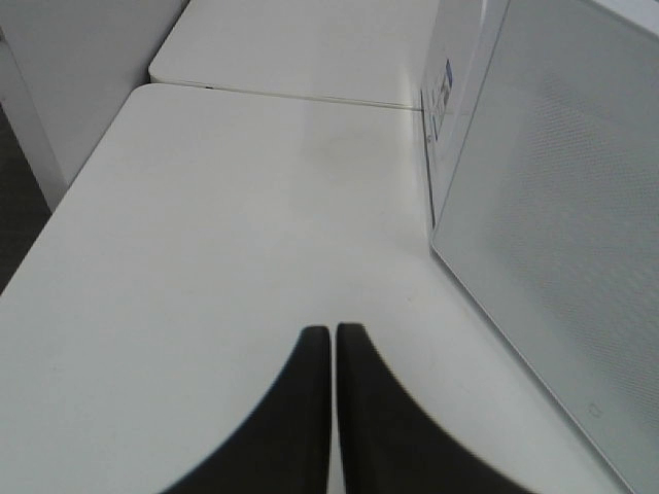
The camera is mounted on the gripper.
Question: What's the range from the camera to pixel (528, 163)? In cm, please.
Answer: 32.9 cm

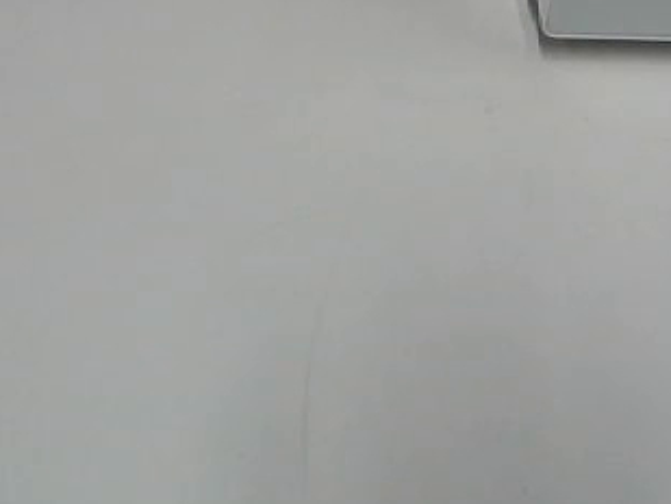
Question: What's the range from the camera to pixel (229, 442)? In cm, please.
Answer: 40.5 cm

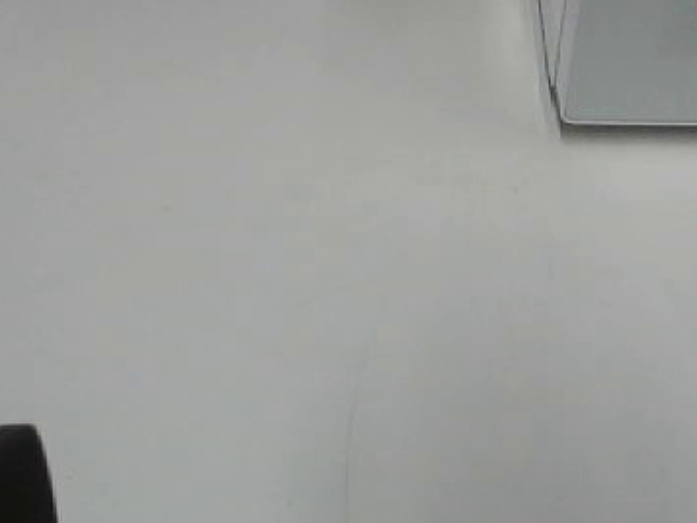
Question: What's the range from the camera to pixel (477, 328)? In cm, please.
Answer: 45.3 cm

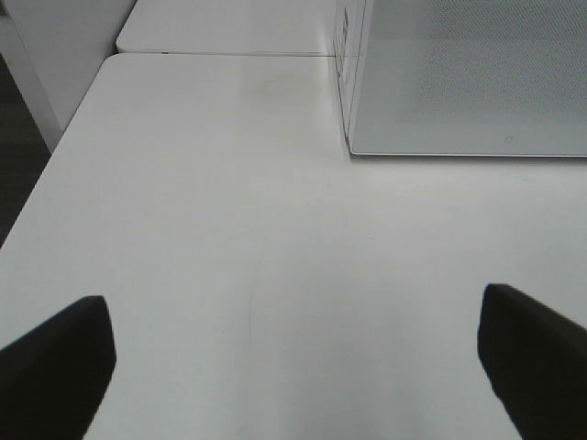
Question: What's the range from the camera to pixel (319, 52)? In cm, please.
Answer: 71.8 cm

